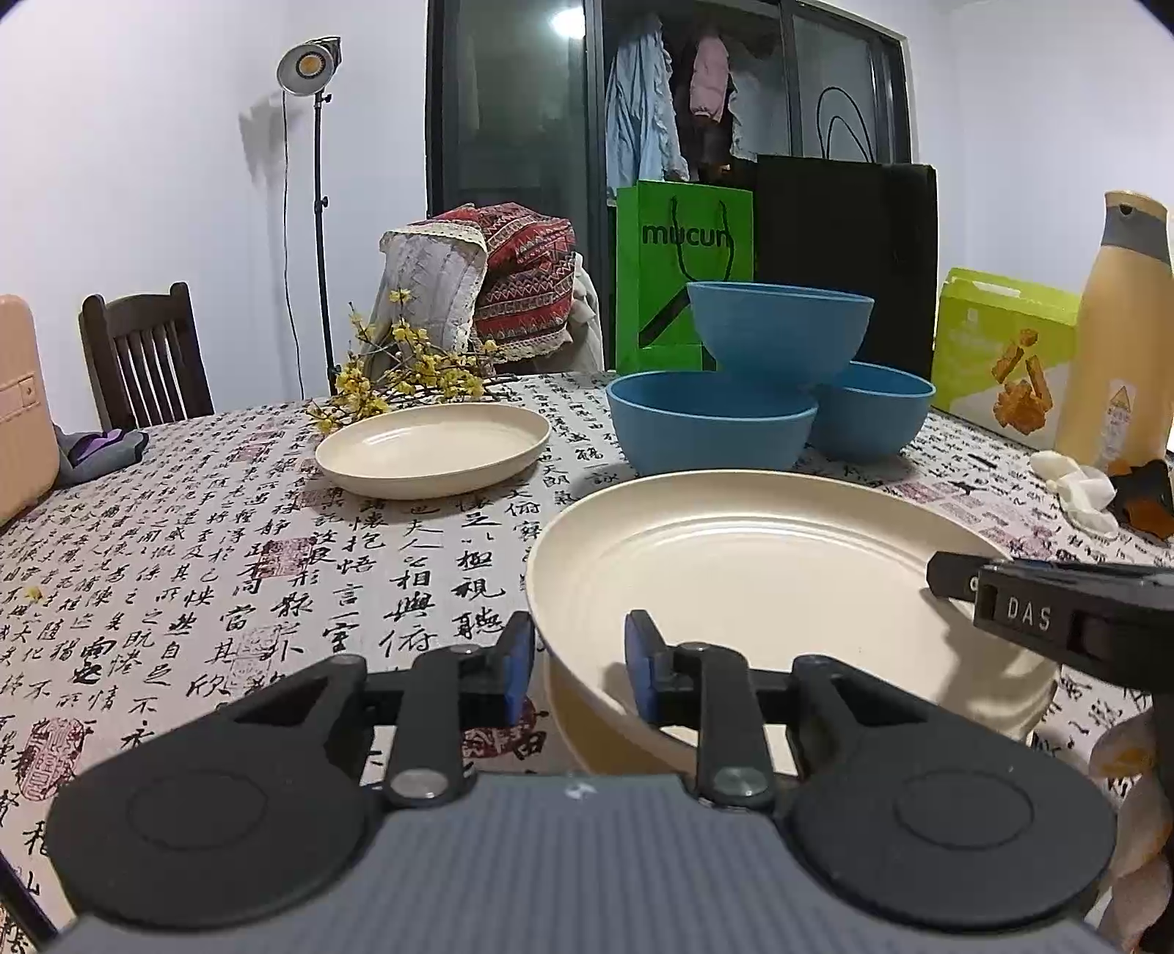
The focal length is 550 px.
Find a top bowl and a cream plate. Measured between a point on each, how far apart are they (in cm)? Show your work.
Top bowl: pixel (789, 336), depth ≈ 35.5 cm
Cream plate: pixel (425, 452), depth ≈ 48.1 cm
Offset in the image plane ≈ 29.5 cm
Depth offset = 48.1 − 35.5 = 12.6 cm
Straight-line distance = √(offset in the image plane² + depth offset²) = √(29.5² + 12.6²) = 32.1 cm
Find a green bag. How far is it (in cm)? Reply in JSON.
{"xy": [679, 233], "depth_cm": 65.7}
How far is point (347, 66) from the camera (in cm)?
142.2
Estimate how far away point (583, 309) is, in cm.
129.1
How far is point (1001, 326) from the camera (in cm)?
51.1
